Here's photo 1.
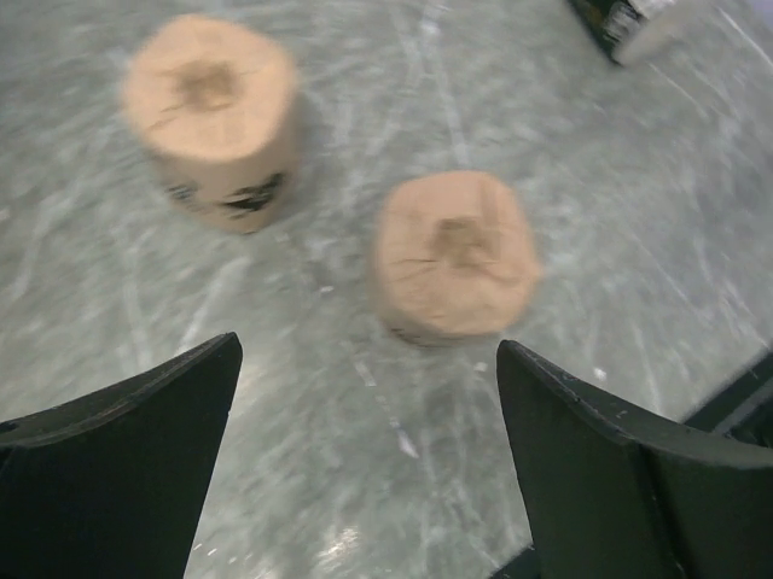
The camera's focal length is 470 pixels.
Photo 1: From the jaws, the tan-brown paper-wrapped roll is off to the left as seen in the photo.
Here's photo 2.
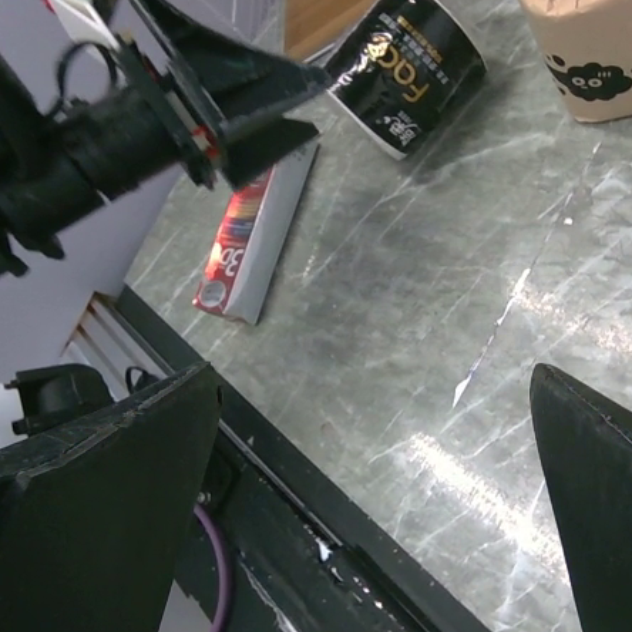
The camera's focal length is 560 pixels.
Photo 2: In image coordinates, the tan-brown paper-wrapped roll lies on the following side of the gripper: right.
